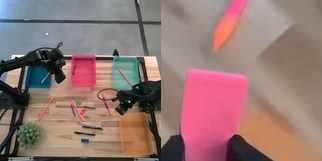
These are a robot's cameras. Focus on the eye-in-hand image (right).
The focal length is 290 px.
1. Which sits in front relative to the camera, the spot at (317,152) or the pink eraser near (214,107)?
Closer: the pink eraser near (214,107)
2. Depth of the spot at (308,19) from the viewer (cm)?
Around 21 centimetres.
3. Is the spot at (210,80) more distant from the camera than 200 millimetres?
no
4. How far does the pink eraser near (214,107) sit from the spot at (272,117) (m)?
~0.13 metres
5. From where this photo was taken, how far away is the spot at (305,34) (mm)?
212 millimetres or so.
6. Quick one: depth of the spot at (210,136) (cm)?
It's roughly 10 centimetres from the lens.
